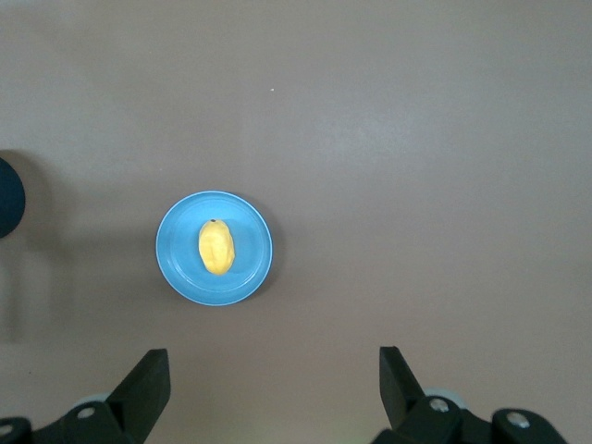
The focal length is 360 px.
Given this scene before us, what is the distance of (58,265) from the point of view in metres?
0.633

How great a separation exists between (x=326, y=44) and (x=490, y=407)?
0.707 m

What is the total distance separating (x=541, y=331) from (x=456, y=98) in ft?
1.438

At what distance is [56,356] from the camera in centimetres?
65.7

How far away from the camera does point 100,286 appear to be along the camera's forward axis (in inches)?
25.07

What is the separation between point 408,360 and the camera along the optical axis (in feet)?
2.119

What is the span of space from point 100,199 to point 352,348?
51.6 cm

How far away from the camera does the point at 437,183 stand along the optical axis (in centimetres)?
60.2

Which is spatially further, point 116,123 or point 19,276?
point 19,276

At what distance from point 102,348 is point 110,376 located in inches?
2.27

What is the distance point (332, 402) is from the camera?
0.660 m

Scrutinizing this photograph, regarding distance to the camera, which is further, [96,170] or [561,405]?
[561,405]

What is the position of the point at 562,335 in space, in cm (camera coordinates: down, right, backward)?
(20.0, 47.3, -63.4)

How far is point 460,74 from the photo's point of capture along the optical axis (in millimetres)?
577

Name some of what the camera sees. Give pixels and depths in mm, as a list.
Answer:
- potato (215, 247): 557 mm

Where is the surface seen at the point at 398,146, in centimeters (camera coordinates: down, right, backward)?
(-12.8, 16.6, -59.5)

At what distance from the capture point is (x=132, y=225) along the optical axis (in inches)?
24.43
